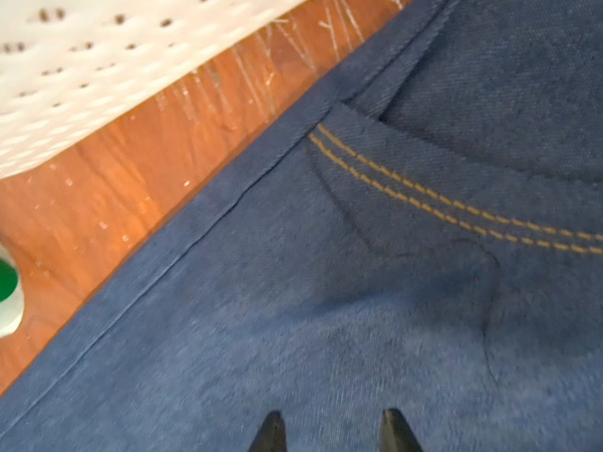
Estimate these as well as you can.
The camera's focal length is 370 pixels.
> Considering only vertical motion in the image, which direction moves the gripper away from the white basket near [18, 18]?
Down
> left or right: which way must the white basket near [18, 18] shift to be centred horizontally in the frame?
Right
